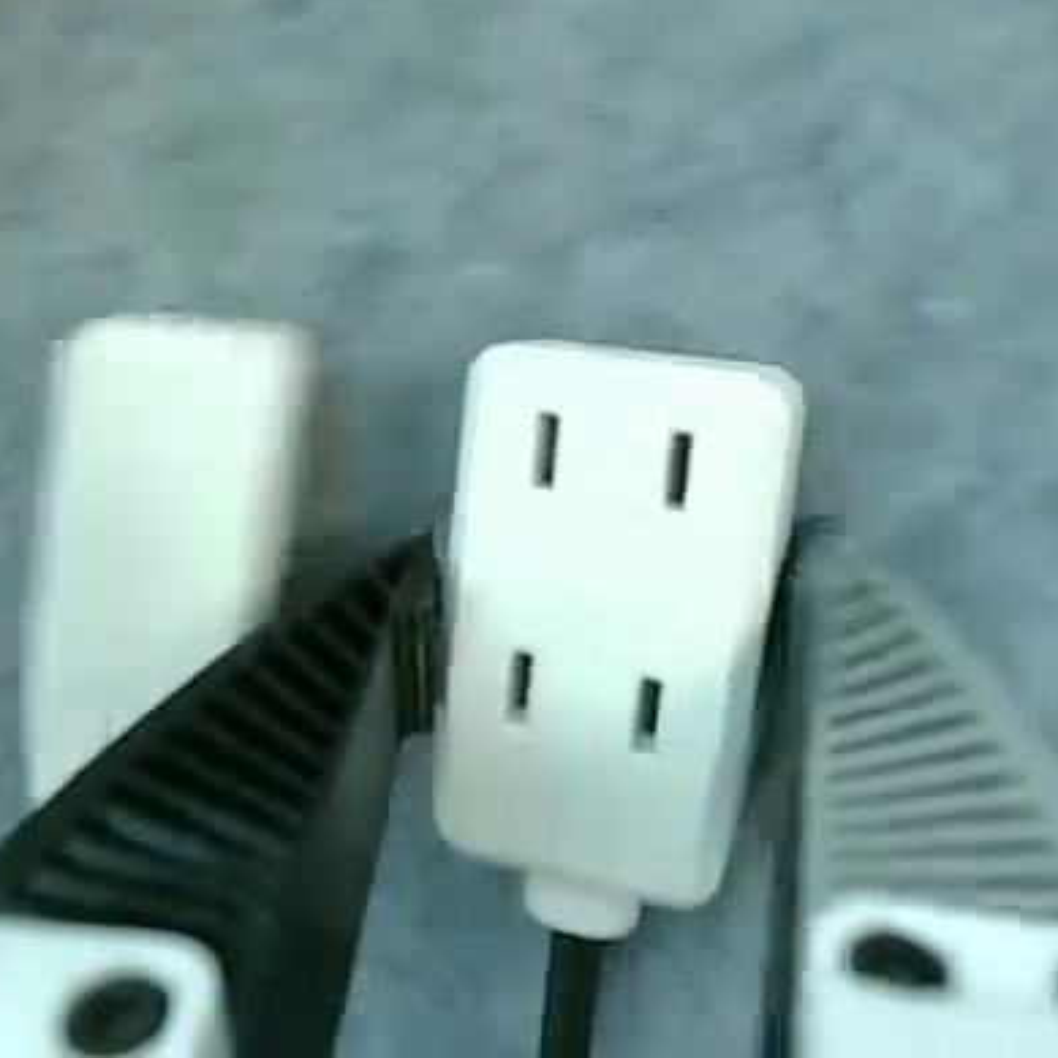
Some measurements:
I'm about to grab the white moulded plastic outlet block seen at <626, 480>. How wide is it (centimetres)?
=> 2.9 centimetres.
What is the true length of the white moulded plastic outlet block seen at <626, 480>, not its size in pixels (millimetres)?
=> 55 millimetres.
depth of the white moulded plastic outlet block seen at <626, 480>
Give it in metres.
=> 0.111 metres.
